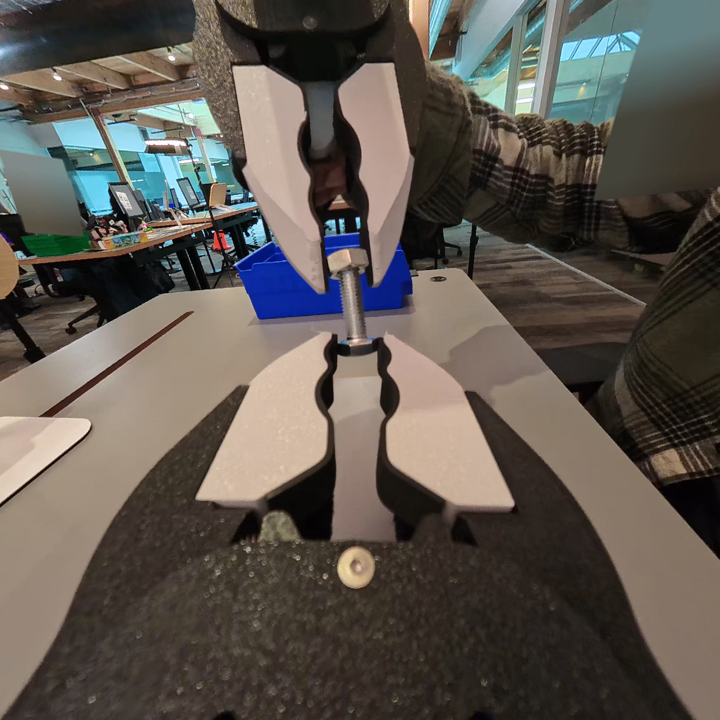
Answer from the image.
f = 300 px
Q1. depth of the grey table at (156, 370)
In cm, please. Format: JSON
A1. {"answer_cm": 43.1}

Q2. Depth of the surface at (716, 385) from the viewer in cm? Format: JSON
A2. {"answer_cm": 23.8}

Q3. What's the depth to the plaid sleeve at (526, 163) in cm? Format: JSON
A3. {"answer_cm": 27.3}

Q4. please estimate depth for the surface at (452, 205)
In cm, please. Format: JSON
A4. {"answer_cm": 28.0}

Q5. What is the distance between the nut at (348, 260) and the grey table at (156, 370), measured point to point in cm? Format: JSON
A5. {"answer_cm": 42.7}

Q6. How far does the camera sit from the nut at (348, 260) in cm? Format: JSON
A6. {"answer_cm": 11.9}

